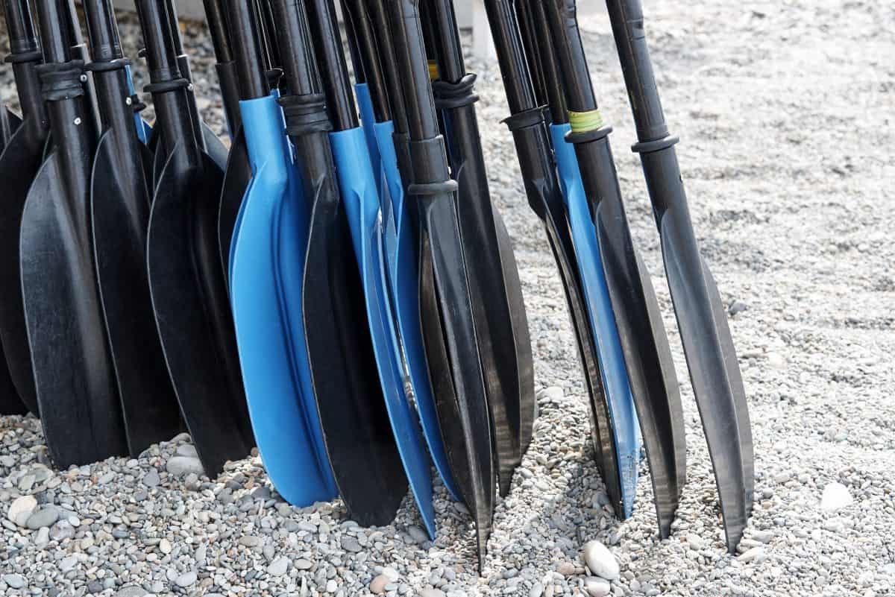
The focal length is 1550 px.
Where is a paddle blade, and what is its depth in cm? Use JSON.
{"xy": [711, 371], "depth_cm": 175.6}
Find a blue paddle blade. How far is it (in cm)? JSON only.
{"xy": [277, 314], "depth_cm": 183.9}
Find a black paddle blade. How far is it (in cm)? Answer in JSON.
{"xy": [458, 357], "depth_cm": 173.1}
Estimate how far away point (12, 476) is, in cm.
194.7
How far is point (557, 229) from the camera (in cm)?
181.9
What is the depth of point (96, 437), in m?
1.969
